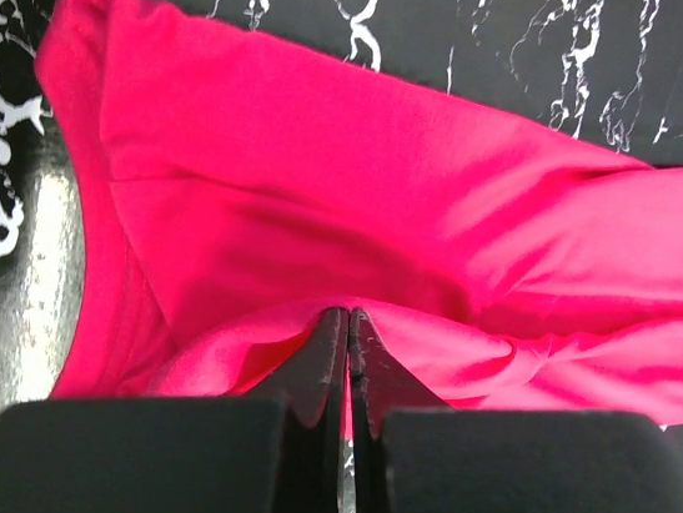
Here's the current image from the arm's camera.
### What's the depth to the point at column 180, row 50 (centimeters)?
Approximately 20.5 centimeters.

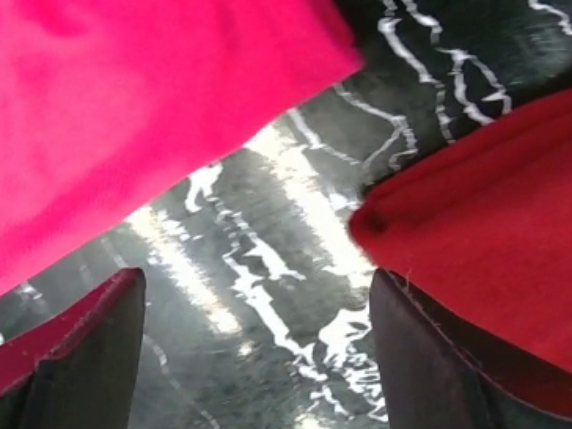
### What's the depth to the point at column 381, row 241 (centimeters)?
Approximately 18.3 centimeters.

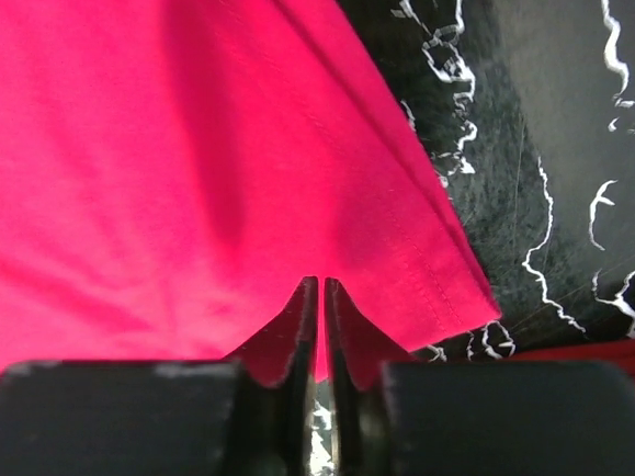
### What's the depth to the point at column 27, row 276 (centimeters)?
Approximately 18.4 centimeters.

